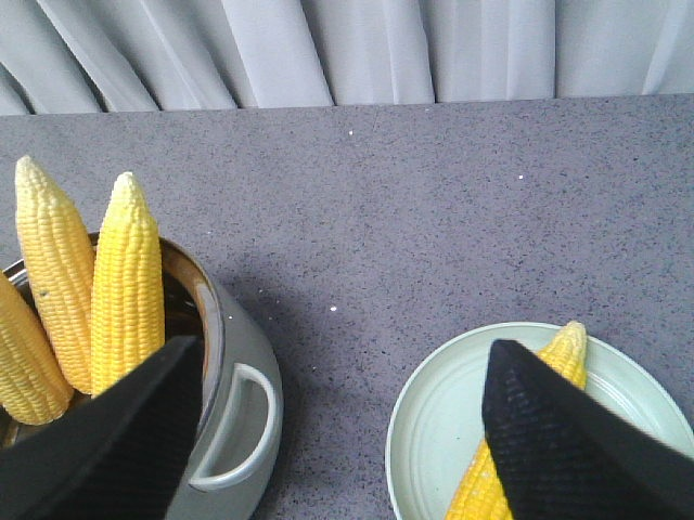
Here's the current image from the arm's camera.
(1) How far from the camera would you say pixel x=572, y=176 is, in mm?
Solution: 515
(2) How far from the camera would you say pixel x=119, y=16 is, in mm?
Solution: 634
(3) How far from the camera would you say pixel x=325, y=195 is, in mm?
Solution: 573
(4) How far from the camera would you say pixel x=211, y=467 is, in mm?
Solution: 304
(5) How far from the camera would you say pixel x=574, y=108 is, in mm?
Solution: 567
